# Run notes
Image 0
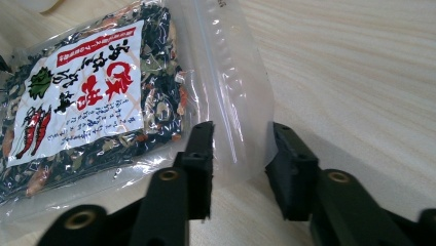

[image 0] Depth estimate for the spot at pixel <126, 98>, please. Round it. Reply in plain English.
Approximately 15 centimeters.

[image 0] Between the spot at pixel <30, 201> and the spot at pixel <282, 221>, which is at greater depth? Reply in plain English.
It would be the spot at pixel <30, 201>.

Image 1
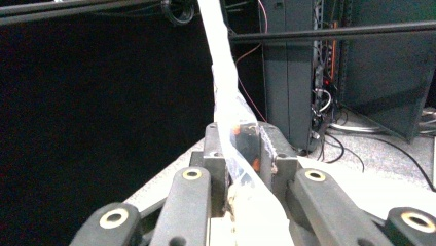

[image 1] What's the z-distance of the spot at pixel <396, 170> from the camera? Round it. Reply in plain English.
123 centimeters, roughly.

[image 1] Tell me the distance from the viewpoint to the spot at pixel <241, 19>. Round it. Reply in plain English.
About 113 centimeters.

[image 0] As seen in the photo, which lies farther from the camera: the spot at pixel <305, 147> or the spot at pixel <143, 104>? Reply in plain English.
I think the spot at pixel <143, 104>.

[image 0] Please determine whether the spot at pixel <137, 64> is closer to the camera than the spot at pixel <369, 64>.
no

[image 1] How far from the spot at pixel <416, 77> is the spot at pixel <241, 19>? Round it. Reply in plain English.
My estimate is 91 centimeters.

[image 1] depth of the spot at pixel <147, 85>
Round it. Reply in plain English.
Close to 92 centimeters.

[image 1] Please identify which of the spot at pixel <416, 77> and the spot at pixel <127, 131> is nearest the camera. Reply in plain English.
I'd say the spot at pixel <127, 131>.

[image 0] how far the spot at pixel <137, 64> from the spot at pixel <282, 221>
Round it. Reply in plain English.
Around 13 centimeters, point to point.

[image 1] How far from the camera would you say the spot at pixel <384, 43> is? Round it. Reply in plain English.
Depth: 122 centimeters.

